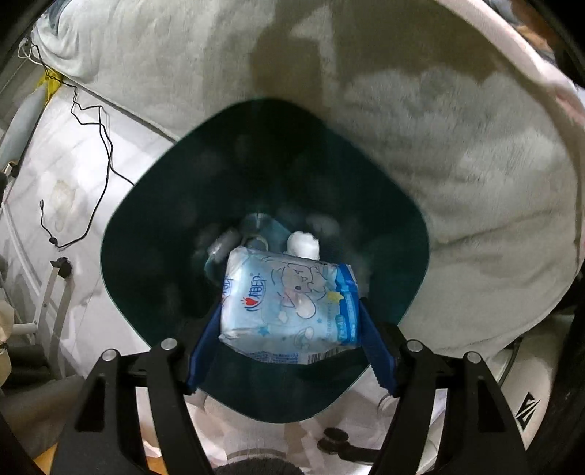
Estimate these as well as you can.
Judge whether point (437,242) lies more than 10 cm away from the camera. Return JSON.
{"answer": true}
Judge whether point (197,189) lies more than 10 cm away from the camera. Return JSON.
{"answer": true}
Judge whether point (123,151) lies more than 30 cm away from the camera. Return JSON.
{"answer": true}
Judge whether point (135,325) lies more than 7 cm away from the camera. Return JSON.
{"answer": true}
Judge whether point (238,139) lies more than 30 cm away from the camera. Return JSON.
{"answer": false}
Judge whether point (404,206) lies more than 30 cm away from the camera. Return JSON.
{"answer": false}
